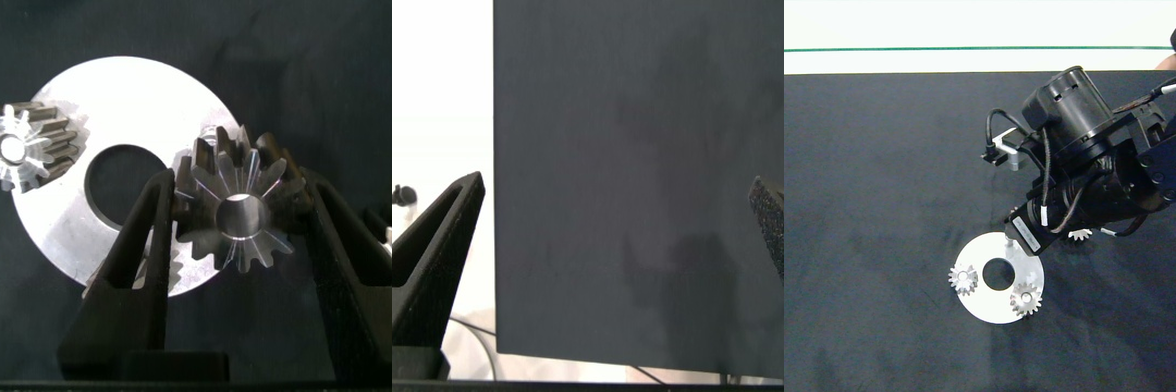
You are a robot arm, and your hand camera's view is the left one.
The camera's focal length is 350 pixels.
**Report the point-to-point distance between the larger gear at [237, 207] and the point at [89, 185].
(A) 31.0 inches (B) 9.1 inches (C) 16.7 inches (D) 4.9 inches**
(D)

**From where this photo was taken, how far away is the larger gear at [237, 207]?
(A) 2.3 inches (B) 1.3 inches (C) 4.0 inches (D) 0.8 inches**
(C)

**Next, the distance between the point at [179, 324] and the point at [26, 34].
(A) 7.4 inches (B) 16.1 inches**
(A)

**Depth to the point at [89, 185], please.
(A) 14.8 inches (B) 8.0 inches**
(B)

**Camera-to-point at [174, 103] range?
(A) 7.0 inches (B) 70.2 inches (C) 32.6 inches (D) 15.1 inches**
(A)

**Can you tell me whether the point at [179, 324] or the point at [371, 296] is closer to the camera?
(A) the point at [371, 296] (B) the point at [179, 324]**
(A)

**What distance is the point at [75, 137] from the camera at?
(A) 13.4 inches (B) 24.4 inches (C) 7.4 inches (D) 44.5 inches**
(C)

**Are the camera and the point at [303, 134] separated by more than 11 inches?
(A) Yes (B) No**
(B)

